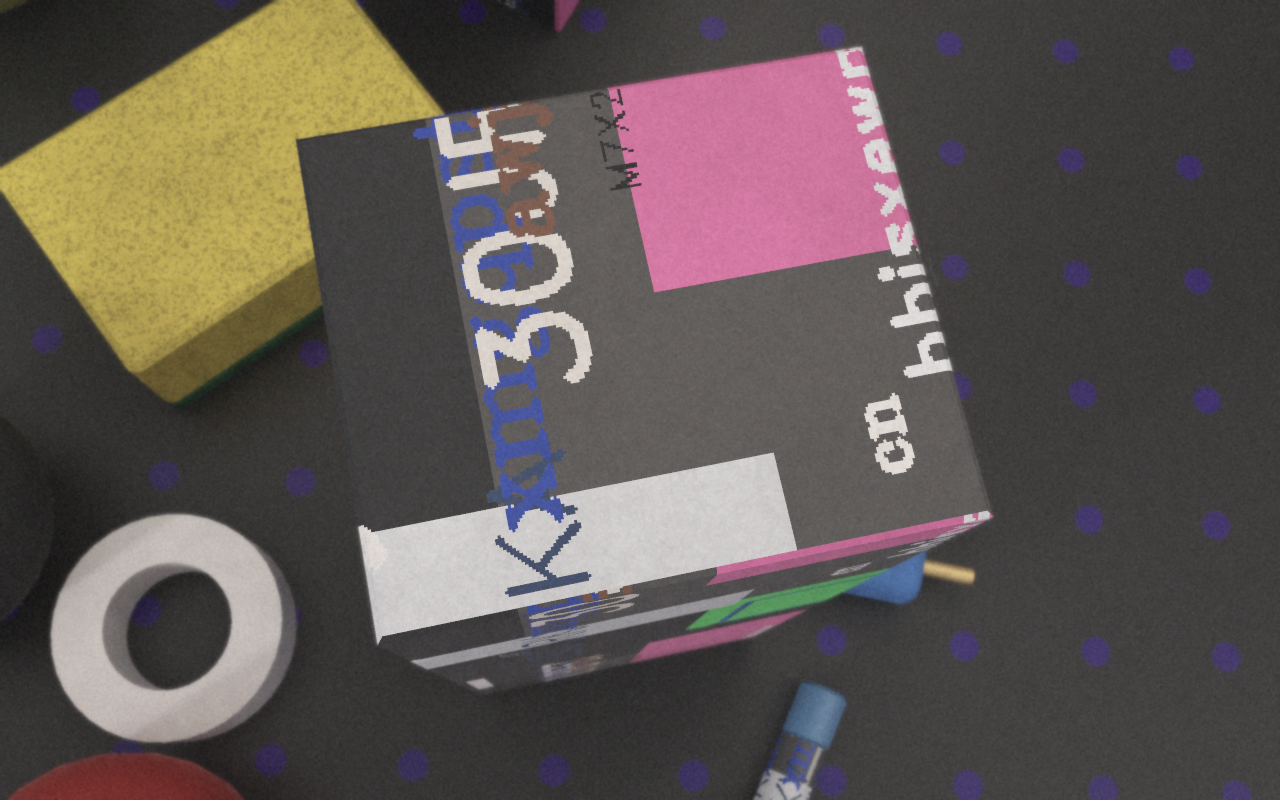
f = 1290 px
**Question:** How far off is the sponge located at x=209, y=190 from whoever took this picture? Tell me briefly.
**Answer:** 333 millimeters.

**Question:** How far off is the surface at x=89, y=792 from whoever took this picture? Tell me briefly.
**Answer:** 280 millimeters.

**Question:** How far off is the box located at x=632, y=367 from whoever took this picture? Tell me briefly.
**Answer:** 158 millimeters.

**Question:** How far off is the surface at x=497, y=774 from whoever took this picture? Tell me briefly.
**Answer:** 340 millimeters.

